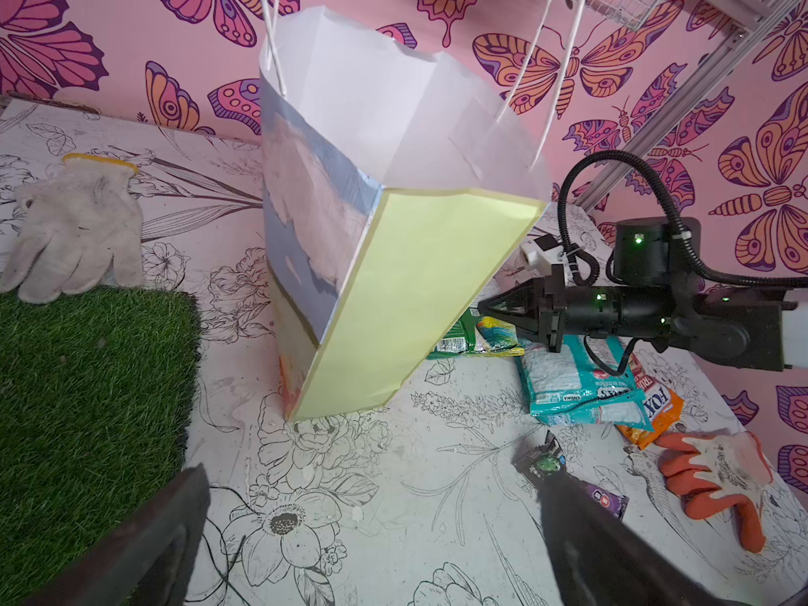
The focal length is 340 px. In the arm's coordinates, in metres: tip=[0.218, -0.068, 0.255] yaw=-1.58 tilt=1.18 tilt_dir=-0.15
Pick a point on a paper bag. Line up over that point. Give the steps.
Paper bag: at (406, 194)
Where the gripper would land: (269, 562)
Offset right in the image ≈ 0.018 m
Offset up in the image ≈ 0.126 m
Image right, in the arm's axes = (cos(yaw), sin(yaw)) = (cos(-1.58), sin(-1.58)) = (-0.009, -1.000)
Image up, in the arm's axes = (-sin(yaw), cos(yaw)) = (1.000, -0.009)
Move = offset right * image right + offset up * image up = 0.018 * (-0.009, -1.000) + 0.126 * (1.000, -0.009) = (0.126, -0.019) m
Target = tip + move = (0.218, -0.068) + (0.126, -0.019) = (0.344, -0.087) m
Distance to move = sqrt(0.126^2 + (-0.019)^2) = 0.127 m
Lined up to begin with (within 0.02 m)? 0.127 >= 0.02, so no
